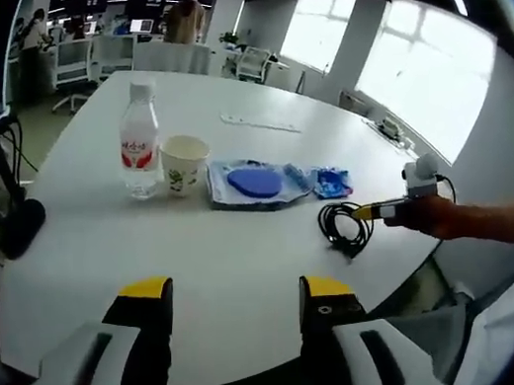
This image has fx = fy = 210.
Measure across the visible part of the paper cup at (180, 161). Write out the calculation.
True size ≈ 8.5 cm
Edges: (168, 185), (193, 137)
Apparent size = √((193 − 168)² + (185 − 137)²) = 54 px
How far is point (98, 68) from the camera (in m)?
1.815
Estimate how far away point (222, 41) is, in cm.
310.5
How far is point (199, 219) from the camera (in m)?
0.307
